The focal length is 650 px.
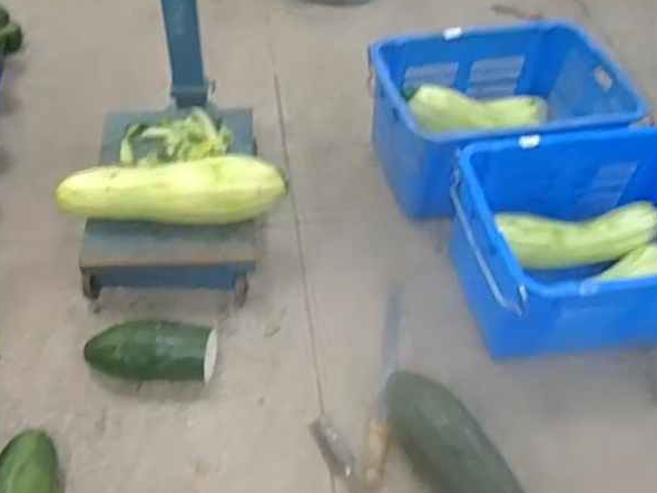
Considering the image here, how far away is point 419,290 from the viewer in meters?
1.73

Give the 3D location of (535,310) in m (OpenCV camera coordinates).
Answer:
(0.422, 0.132, 1.389)

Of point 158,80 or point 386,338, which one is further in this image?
point 158,80

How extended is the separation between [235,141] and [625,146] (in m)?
1.04

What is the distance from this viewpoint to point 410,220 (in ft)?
6.10

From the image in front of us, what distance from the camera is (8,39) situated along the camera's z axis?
2303 mm

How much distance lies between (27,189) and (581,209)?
1679mm

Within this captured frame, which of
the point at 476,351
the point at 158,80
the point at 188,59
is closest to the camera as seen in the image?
the point at 476,351

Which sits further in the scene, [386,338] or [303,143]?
[303,143]

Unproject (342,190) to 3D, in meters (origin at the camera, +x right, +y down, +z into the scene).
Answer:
(0.040, -0.173, 2.017)

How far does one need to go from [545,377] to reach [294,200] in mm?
845

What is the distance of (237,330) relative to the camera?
1691 mm

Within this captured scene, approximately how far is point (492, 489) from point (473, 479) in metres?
0.04

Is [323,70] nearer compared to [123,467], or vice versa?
[123,467]

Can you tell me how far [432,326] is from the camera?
66.38 inches

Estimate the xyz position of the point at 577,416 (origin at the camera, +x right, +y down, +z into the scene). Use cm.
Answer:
(57.9, 39.9, 158.9)

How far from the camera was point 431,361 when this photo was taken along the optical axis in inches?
65.07

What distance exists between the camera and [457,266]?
1.72m

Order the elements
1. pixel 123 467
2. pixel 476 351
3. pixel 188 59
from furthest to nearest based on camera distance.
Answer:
pixel 188 59
pixel 476 351
pixel 123 467

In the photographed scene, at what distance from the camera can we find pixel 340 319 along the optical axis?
1717mm

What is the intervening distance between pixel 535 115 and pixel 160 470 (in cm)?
147.8

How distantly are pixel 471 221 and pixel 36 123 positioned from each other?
1494 millimetres

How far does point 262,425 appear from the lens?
5.041 feet
